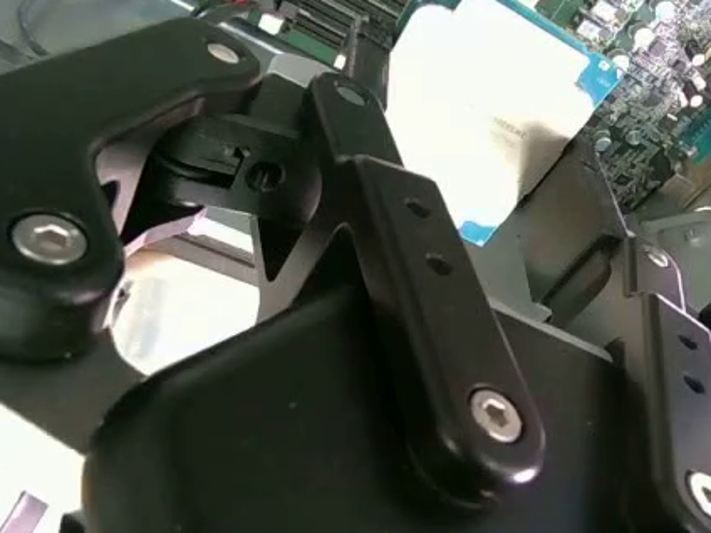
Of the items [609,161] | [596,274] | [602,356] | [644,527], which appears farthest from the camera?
[609,161]

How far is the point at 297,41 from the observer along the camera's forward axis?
12.67 inches

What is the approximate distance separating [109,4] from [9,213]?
0.832 feet

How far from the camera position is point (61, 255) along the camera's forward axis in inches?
2.46

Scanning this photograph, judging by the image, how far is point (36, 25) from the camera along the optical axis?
0.253m

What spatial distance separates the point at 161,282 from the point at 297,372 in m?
0.382

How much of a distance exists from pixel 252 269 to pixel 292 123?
122 mm

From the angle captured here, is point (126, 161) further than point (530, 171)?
No

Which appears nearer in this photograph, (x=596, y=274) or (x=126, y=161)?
(x=126, y=161)

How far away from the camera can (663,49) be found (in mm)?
309

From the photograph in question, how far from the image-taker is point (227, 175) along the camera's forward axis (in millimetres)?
101

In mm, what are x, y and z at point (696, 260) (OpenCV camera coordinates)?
(153, -3, 291)

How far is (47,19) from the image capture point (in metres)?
0.260

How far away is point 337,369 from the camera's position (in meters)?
0.065

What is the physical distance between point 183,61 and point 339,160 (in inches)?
0.99

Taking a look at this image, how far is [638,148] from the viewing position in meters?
0.347

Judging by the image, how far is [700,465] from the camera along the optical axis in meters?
0.068

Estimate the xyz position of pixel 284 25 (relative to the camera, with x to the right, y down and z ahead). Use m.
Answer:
(-0.031, -0.106, 0.305)

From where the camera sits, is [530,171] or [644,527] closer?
[644,527]

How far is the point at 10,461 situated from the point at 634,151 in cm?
34.5

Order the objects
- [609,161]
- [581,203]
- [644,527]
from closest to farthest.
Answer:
[644,527]
[581,203]
[609,161]

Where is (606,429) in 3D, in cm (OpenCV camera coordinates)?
(2.9, 1.9, 7.5)

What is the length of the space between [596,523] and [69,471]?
5.1 cm
